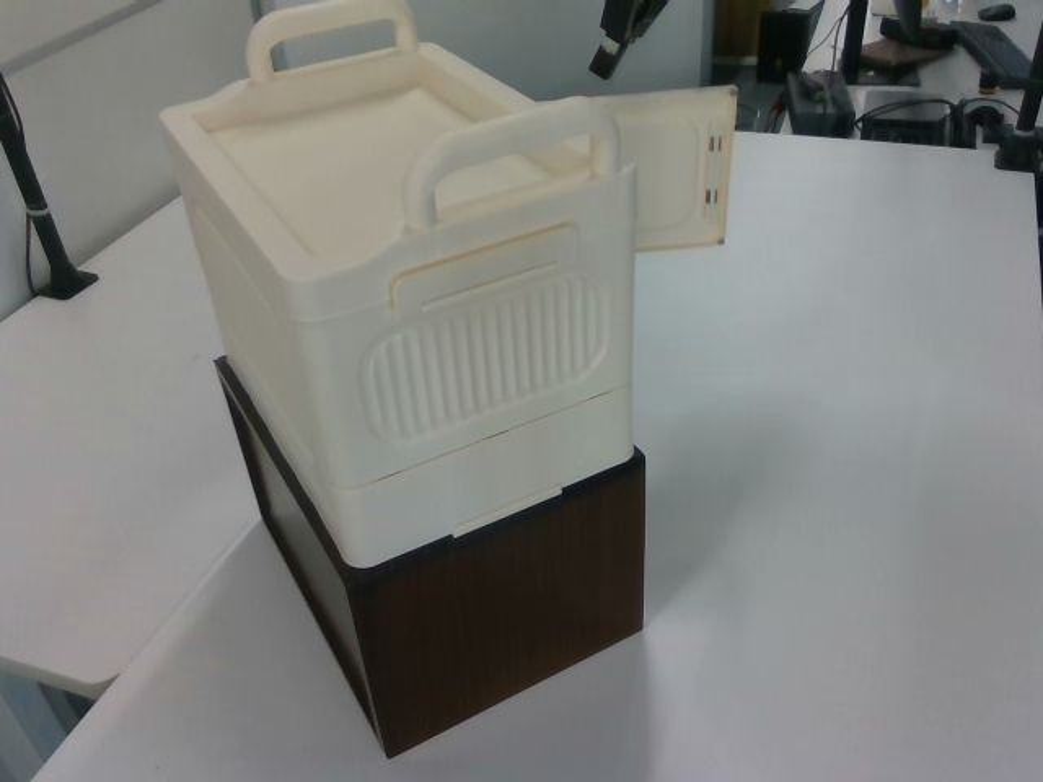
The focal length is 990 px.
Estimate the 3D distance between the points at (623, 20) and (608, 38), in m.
0.044
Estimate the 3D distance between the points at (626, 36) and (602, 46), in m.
0.033
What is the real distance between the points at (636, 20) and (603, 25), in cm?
3.2
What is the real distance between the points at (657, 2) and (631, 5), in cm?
6.4
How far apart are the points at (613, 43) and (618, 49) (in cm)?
1.0
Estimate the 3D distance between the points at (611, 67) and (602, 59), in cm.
1.3
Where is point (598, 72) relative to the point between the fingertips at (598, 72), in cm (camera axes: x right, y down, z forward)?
-0.1, 0.2, -0.7
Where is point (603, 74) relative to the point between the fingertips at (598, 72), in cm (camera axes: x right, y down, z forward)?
0.4, 0.4, -0.8
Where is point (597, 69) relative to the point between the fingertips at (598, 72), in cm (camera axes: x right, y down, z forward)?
-0.3, 0.1, -1.2
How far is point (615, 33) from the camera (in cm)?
93.5
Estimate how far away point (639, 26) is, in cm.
96.0
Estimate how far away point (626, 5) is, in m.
0.896
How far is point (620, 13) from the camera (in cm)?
90.9
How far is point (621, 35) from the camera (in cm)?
93.0
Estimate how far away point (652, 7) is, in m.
0.937
